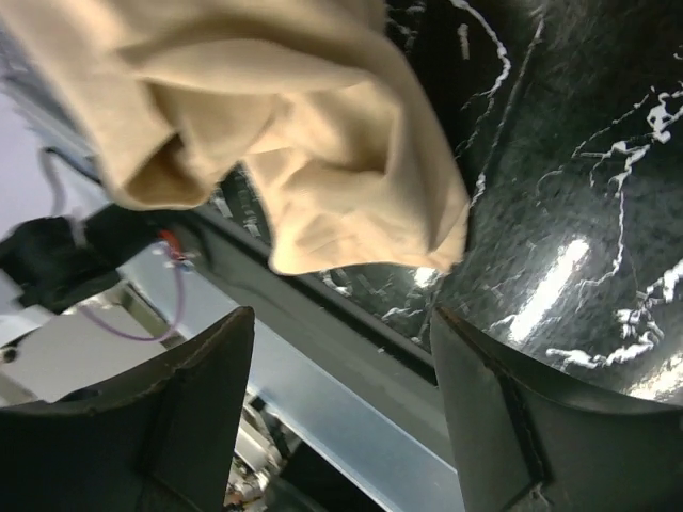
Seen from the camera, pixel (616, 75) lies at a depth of 11.9 centimeters.
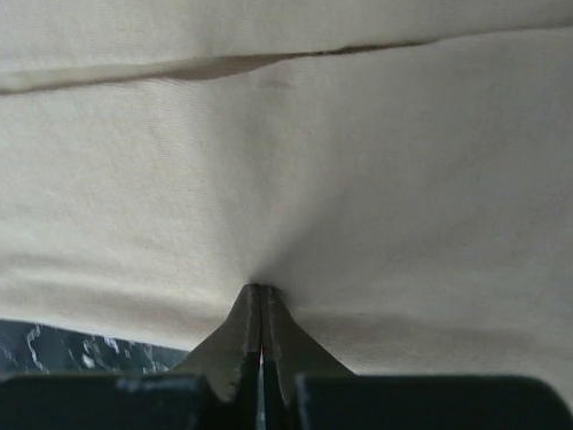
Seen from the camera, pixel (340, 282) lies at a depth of 13.8 centimeters.
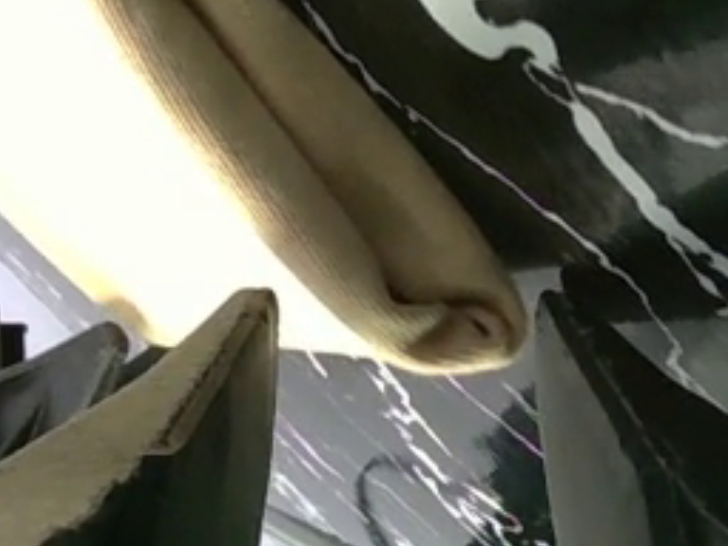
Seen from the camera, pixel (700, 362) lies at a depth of 13.3 centimeters.
